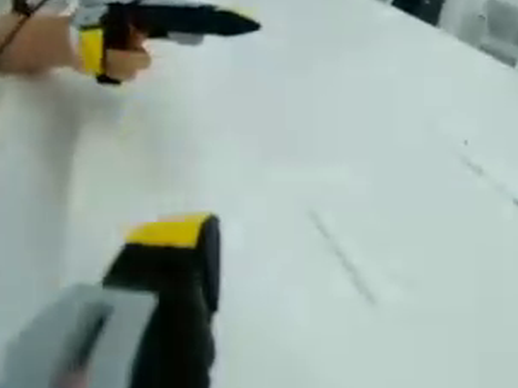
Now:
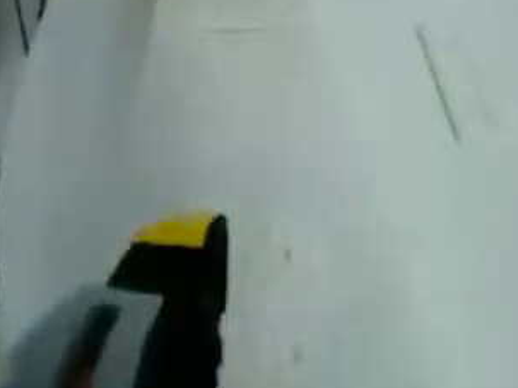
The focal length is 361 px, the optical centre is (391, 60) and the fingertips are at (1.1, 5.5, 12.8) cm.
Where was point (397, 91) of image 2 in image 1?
[304, 271]
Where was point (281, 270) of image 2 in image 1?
out of view
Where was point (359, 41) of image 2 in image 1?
[260, 229]
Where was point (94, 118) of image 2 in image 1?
[21, 296]
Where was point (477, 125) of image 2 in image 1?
[387, 288]
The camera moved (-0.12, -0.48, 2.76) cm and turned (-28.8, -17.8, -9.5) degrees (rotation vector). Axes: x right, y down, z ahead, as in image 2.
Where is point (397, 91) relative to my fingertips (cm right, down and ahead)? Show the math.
Match in image 1: (304, 271)
Lens distortion: too large to triangulate
Depth ≈ 27.2 cm
Right of the camera = (x - centre x) × depth / focal length = (397 - 391) × 27.2 / 361 = 0.5 cm
Down from the camera = (y - centre y) × depth / focal length = (91 - 60) × 27.2 / 361 = 2.3 cm
Offset = (right, down, depth) - fingertips = (0.5, 2.3, 27.2) - (1.1, 5.5, 12.8) = (-0.6, -3.2, 14.4) cm
Would closing now pinch that exact spot? no
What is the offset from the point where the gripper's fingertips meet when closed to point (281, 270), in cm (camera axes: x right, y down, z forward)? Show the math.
Match in image 1: out of view, so can't triangulate
Depth ≈ 16.1 cm
Right of the camera ≈ -5.8 cm
Down from the camera ≈ 11.2 cm
Offset = (right, down, depth) - fingertips = (-5.8, 11.2, 16.1) - (1.1, 5.5, 12.8) = (-6.9, 5.7, 3.3) cm
Would closing now pinch that exact spot? no
